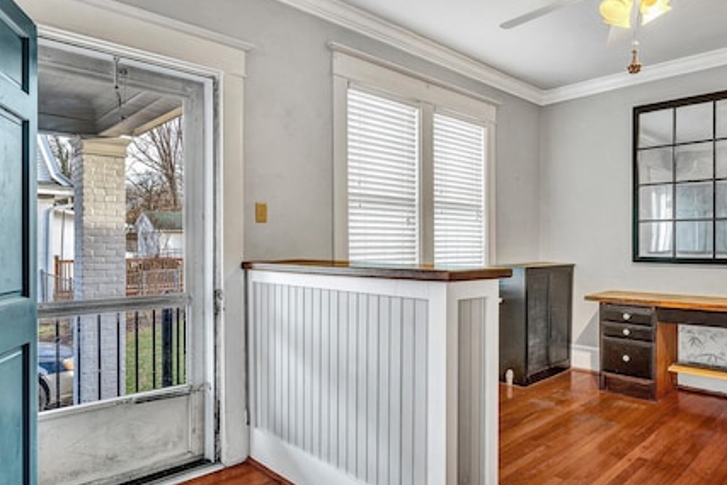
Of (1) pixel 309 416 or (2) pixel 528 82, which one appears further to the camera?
(2) pixel 528 82

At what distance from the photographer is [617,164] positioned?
14.9ft

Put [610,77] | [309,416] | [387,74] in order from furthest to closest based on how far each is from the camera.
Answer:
[610,77], [387,74], [309,416]

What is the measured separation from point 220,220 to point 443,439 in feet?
5.28

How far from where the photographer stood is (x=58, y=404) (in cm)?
242

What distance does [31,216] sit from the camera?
7.04 feet

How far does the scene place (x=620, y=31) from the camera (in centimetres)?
281

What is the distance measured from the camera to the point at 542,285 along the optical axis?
435 centimetres

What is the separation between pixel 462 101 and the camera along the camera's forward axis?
418 cm

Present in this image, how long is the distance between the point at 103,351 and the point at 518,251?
3633 millimetres

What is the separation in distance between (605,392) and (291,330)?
9.31 ft

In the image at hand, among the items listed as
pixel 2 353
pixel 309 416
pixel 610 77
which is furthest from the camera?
pixel 610 77

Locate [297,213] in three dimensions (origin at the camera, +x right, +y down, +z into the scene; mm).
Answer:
(-389, -172, 3052)

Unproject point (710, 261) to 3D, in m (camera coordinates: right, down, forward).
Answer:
(2.82, 0.15, 3.97)

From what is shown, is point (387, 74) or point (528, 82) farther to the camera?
point (528, 82)

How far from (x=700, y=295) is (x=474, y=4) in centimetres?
294

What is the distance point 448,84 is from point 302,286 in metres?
2.39

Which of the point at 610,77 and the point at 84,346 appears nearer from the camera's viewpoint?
the point at 84,346

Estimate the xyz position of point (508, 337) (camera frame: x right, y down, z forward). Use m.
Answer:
(1.24, 0.81, 4.26)

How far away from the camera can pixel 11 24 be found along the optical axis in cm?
196

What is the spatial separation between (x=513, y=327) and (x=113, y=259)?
3079mm

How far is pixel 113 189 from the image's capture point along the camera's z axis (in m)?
2.55

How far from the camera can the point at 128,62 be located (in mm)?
2514
